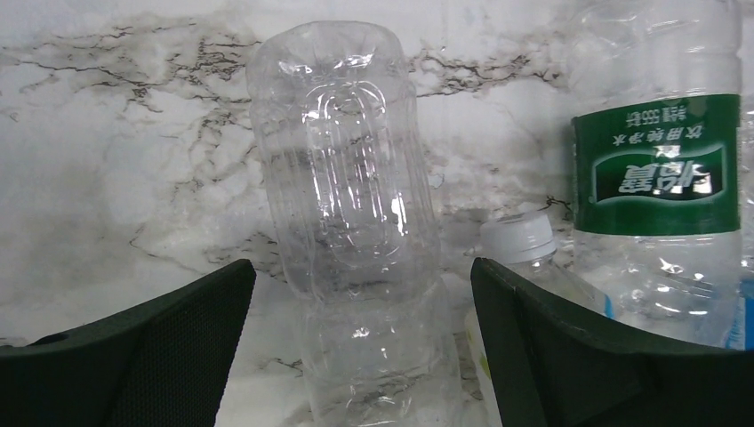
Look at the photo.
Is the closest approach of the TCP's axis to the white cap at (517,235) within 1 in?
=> Nope.
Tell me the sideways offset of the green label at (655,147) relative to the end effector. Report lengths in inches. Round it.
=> 5 in right.
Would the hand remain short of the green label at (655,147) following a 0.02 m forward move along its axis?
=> Yep.
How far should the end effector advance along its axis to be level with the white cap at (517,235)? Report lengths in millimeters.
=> Approximately 15 mm.
